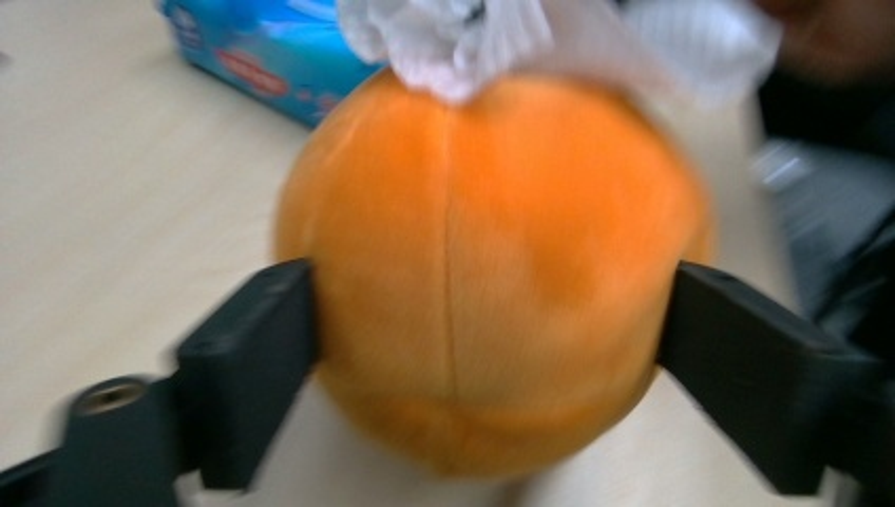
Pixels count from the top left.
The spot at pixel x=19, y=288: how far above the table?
Approx. 0.0 inches
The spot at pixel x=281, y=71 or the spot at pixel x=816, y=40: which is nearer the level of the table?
The spot at pixel x=281, y=71
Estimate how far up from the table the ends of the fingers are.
Approx. 2.9 inches
